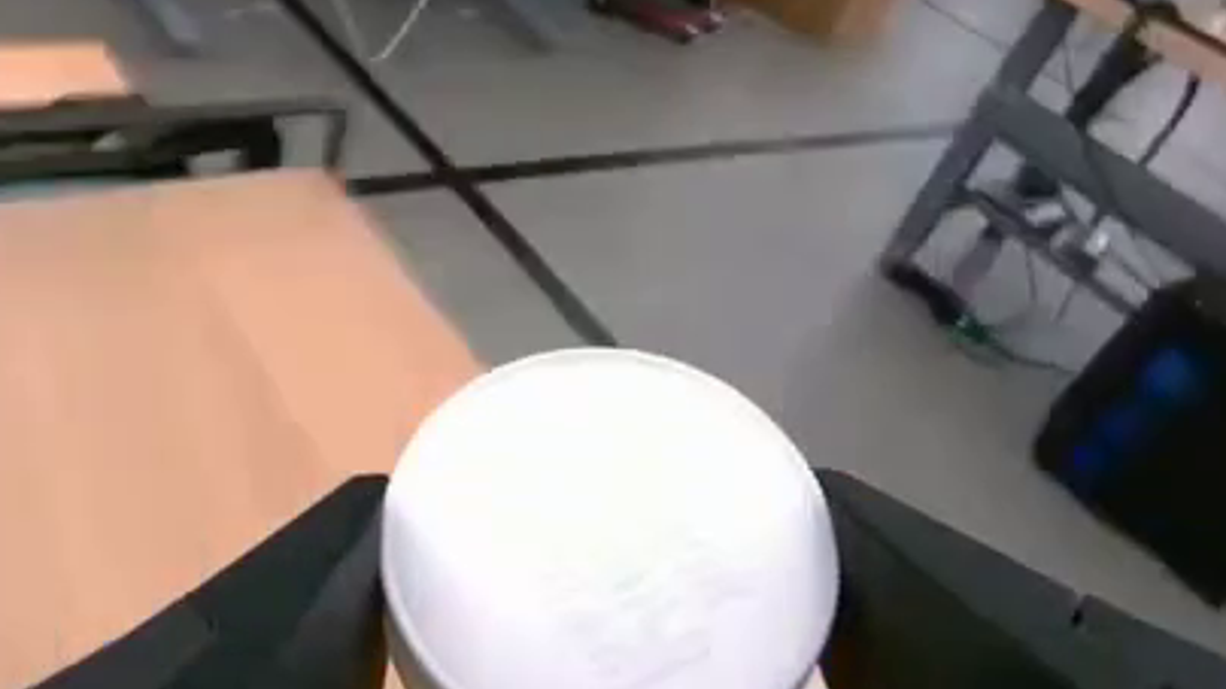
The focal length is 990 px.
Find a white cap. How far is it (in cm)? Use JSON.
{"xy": [608, 538], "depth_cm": 9.2}
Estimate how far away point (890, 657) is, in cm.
8.4
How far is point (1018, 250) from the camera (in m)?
2.801
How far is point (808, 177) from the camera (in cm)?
296.0
